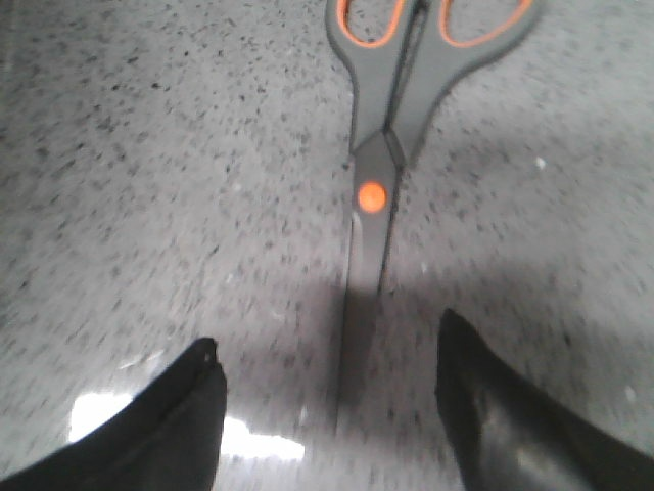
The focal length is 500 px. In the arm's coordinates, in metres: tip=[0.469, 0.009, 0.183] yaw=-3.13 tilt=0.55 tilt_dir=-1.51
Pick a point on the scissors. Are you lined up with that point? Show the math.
Scissors: at (386, 153)
Where the gripper would land: (341, 358)
Offset right in the picture ≈ 0.019 m
Offset up in the picture ≈ 0.071 m
Picture right, in the arm's axes = (cos(yaw), sin(yaw)) = (cos(-3.13), sin(-3.13)) = (-1.000, -0.012)
Picture up, in the arm's axes = (-sin(yaw), cos(yaw)) = (0.012, -1.000)
Move = offset right × picture right + offset up × picture up = 0.019 × (-1.000, -0.012) + 0.071 × (0.012, -1.000) = (-0.018, -0.071) m
Target = tip + move = (0.469, 0.009) + (-0.018, -0.071) = (0.451, -0.062) m
Distance to move = √((-0.018)² + (-0.071)²) = 0.073 m
Lined up (within 0.02 m)? 0.073 ≥ 0.02, so no
